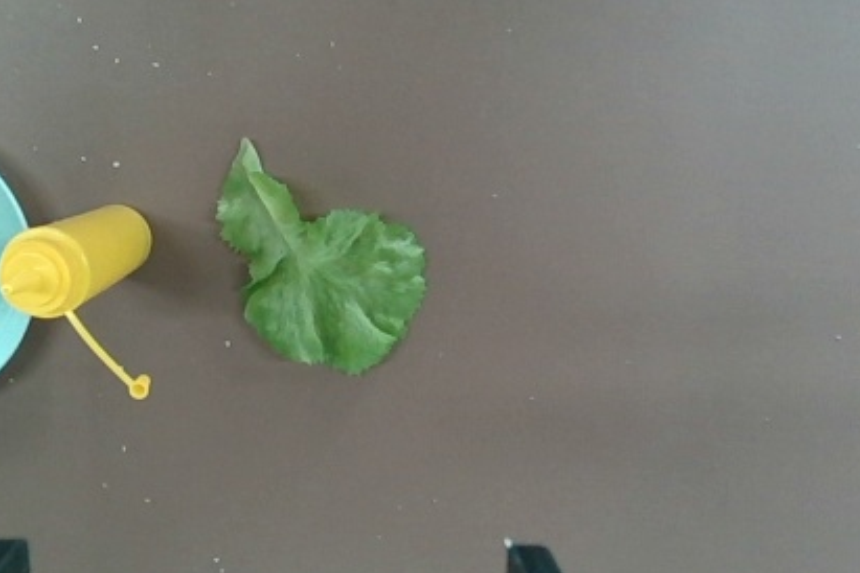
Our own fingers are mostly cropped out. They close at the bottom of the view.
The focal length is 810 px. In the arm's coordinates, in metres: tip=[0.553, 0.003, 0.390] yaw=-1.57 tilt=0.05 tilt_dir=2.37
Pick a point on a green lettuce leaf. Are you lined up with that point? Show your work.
Green lettuce leaf: at (335, 291)
Spot straight below the gripper: (329, 271)
Offset right in the picture ≈ 0.004 m
Offset up in the picture ≈ -0.014 m
Picture right, in the arm's axes = (cos(yaw), sin(yaw)) = (cos(-1.57), sin(-1.57)) = (0.001, -1.000)
Picture up, in the arm's axes = (-sin(yaw), cos(yaw)) = (1.000, 0.001)
Move = offset right × picture right + offset up × picture up = 0.004 × (0.001, -1.000) + (-0.014) × (1.000, 0.001) = (-0.014, -0.004) m
New position = tip + move = (0.553, 0.003) + (-0.014, -0.004) = (0.539, -0.001) m
Distance to move = √((-0.014)² + (-0.004)²) = 0.015 m
Lined up (within 0.02 m)? 0.015 < 0.02, so yes
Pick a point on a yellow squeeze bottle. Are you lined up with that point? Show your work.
Yellow squeeze bottle: at (61, 264)
Spot straight below the gripper: (329, 271)
Offset right in the picture ≈ -0.129 m
Offset up in the picture ≈ 0.027 m
Picture right, in the arm's axes = (cos(yaw), sin(yaw)) = (cos(-1.57), sin(-1.57)) = (0.001, -1.000)
Picture up, in the arm's axes = (-sin(yaw), cos(yaw)) = (1.000, 0.001)
Move = offset right × picture right + offset up × picture up = -0.129 × (0.001, -1.000) + 0.027 × (1.000, 0.001) = (0.027, 0.129) m
New position = tip + move = (0.553, 0.003) + (0.027, 0.129) = (0.580, 0.132) m
Distance to move = √(0.027² + 0.129²) = 0.132 m
Lined up (within 0.02 m)? 0.132 ≥ 0.02, so no
